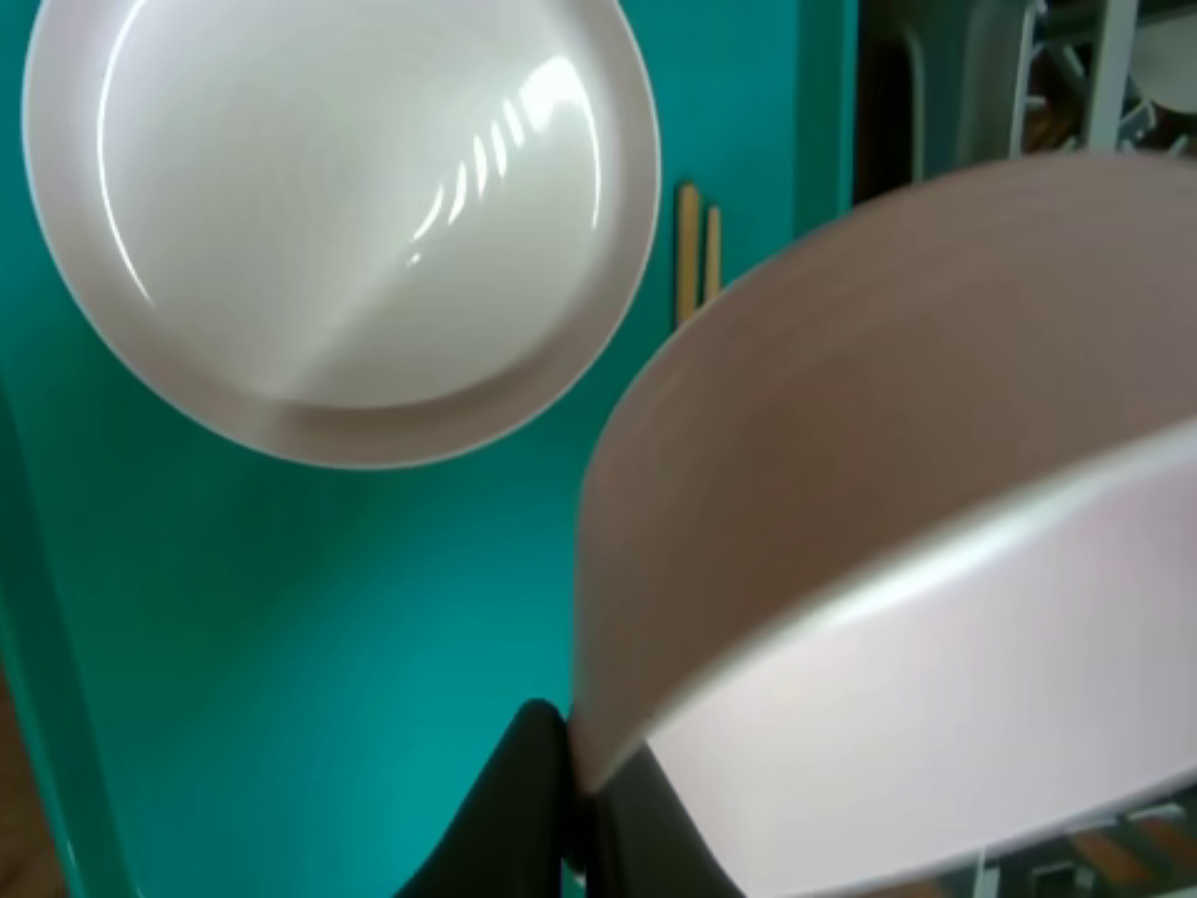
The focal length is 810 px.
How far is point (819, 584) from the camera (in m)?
0.064
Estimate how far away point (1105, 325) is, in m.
0.065
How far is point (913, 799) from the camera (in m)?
0.143
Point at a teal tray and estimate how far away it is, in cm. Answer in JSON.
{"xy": [283, 624], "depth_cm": 29.7}
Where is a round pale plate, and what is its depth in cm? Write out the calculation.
Position in the image: (342, 178)
Endpoints: (43, 233), (652, 233)
Span in the image = 652 - 43 = 609 px
Physical span ~ 18.2 cm
Depth = focal length * physical span / span in the image = 810 * 18.2 / 609 = 24.2 cm
